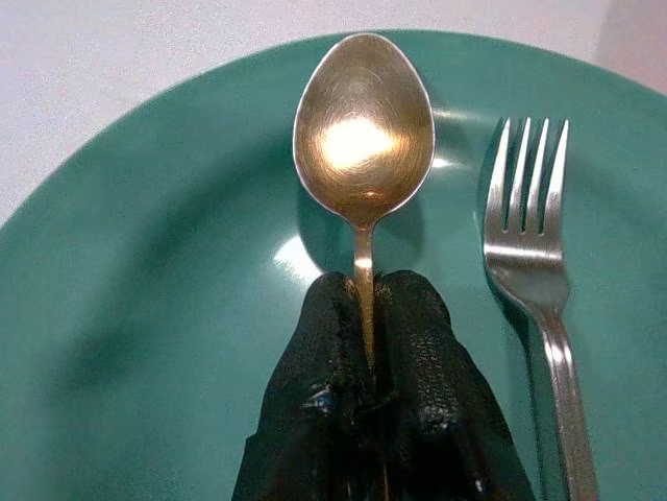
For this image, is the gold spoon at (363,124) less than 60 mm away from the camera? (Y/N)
N.

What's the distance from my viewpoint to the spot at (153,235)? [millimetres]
107 mm.

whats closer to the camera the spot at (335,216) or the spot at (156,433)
The spot at (156,433).

